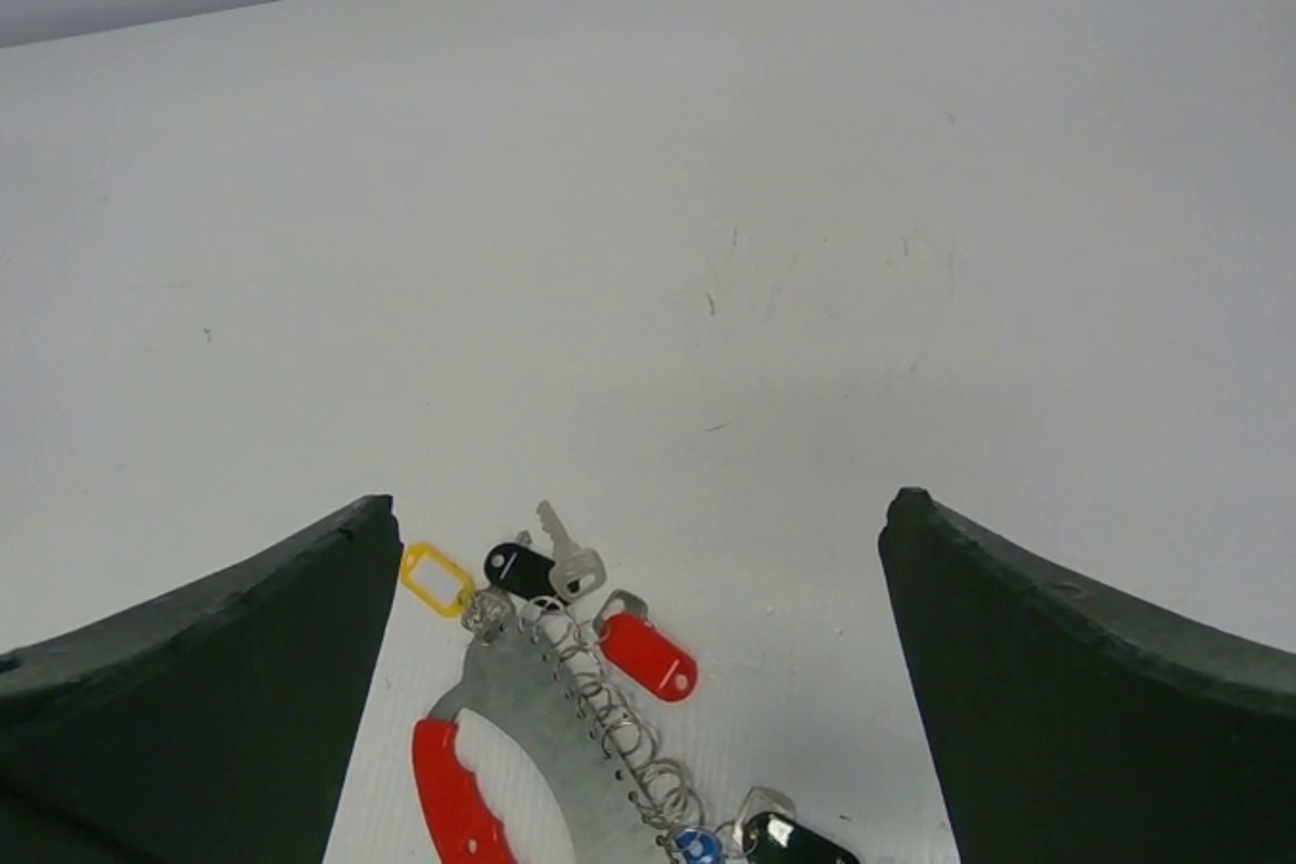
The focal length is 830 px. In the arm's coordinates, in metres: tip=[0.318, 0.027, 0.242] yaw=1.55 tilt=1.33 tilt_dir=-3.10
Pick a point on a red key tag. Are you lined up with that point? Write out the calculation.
Red key tag: at (637, 648)
Spot straight below the gripper: (791, 675)
Gap right in the picture ≈ -0.067 m
Gap up in the picture ≈ 0.015 m
Picture right, in the arm's axes = (cos(yaw), sin(yaw)) = (cos(1.55), sin(1.55)) = (0.021, 1.000)
Picture up, in the arm's axes = (-sin(yaw), cos(yaw)) = (-1.000, 0.021)
Move = gap right × picture right + gap up × picture up = -0.067 × (0.021, 1.000) + 0.015 × (-1.000, 0.021) = (-0.016, -0.067) m
Target = tip + move = (0.318, 0.027) + (-0.016, -0.067) = (0.302, -0.040) m
Distance to move = √((-0.016)² + (-0.067)²) = 0.069 m
Lined up (within 0.02 m)? 0.069 ≥ 0.02, so no
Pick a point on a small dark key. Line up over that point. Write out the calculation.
Small dark key: at (518, 568)
Spot straight below the gripper: (791, 675)
Gap right in the picture ≈ -0.127 m
Gap up in the picture ≈ 0.055 m
Picture right, in the arm's axes = (cos(yaw), sin(yaw)) = (cos(1.55), sin(1.55)) = (0.021, 1.000)
Picture up, in the arm's axes = (-sin(yaw), cos(yaw)) = (-1.000, 0.021)
Move = gap right × picture right + gap up × picture up = -0.127 × (0.021, 1.000) + 0.055 × (-1.000, 0.021) = (-0.058, -0.126) m
Target = tip + move = (0.318, 0.027) + (-0.058, -0.126) = (0.260, -0.099) m
Distance to move = √((-0.058)² + (-0.126)²) = 0.139 m
Lined up to begin with (within 0.02 m)? 0.139 ≥ 0.02, so no
